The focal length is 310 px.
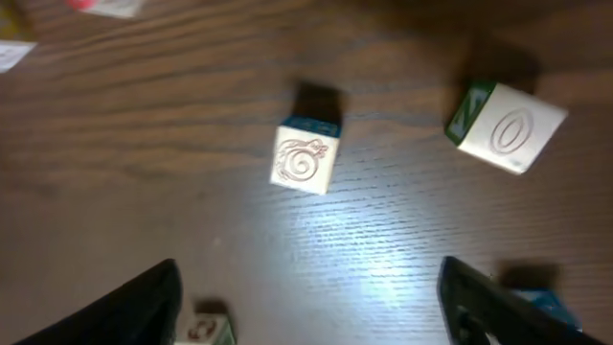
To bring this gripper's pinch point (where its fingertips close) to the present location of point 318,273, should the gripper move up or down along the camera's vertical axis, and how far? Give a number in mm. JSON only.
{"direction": "down", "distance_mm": 35}

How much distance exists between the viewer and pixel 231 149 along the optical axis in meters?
0.19

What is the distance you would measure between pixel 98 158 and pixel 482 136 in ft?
0.77

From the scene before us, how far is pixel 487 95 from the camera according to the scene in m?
0.13

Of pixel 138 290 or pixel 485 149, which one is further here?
pixel 485 149

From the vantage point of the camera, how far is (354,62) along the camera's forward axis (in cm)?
16.3

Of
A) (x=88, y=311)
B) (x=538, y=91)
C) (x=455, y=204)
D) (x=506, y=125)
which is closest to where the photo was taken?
(x=88, y=311)

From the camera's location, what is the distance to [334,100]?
6.75 inches

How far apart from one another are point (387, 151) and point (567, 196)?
9.7 cm

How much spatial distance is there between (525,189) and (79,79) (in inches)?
10.84

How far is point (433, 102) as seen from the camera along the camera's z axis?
16.1 centimetres

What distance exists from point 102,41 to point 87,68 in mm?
22

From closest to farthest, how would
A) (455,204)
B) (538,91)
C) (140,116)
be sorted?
(538,91) → (455,204) → (140,116)

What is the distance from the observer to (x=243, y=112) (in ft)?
0.60

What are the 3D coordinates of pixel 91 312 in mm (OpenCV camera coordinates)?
(-43, 29, 63)

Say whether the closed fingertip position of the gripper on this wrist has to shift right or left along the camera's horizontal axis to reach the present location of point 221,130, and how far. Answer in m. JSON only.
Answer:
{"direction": "left", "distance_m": 0.050}

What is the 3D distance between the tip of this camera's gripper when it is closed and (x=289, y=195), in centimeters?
10.3

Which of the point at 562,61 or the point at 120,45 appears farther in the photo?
the point at 120,45

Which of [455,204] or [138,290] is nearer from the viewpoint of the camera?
[138,290]

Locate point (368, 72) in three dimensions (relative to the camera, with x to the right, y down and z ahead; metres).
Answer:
(0.034, -0.052, 0.163)

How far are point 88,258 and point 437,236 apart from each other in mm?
265

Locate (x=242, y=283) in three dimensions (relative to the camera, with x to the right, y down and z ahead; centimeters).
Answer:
(-4.4, 8.2, 22.6)

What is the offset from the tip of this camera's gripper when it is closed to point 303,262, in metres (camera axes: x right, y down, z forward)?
(0.000, 0.027, 0.115)

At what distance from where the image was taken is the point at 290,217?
0.658ft

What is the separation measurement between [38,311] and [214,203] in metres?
0.23

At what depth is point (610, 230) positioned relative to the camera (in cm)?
16.5

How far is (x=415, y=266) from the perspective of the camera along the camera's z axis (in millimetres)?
195
